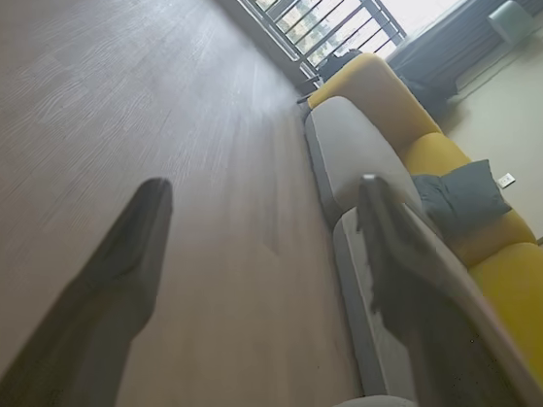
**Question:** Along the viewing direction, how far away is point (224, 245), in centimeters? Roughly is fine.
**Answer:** Around 129 cm.

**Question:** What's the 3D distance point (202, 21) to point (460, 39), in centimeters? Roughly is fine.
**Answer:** Close to 195 cm.

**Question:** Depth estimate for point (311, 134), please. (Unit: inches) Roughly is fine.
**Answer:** 100 in, roughly.

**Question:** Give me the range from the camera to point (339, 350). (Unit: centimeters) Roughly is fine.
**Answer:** Somewhere near 143 cm.

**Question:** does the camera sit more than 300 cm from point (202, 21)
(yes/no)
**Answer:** no

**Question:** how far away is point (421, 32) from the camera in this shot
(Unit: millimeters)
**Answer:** Point (421, 32) sits about 3385 mm away.

